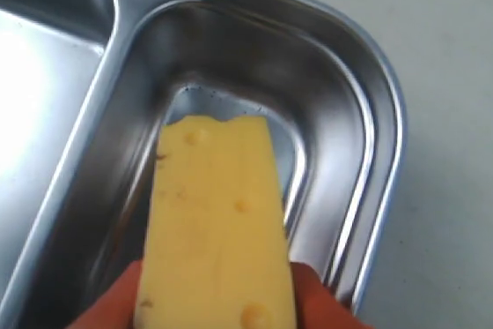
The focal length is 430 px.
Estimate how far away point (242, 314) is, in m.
0.092
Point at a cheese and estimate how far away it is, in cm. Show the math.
Location: (217, 232)
Opposite edges: (147, 232), (285, 232)
Span in pixels = 285 - 147 = 138 px
Physical span ~ 3.3 cm
Distance from the camera = focal length * physical span / span in pixels = 430 * 3.3 / 138 = 10.3 cm
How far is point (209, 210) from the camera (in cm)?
10.9
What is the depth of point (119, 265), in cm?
17.2
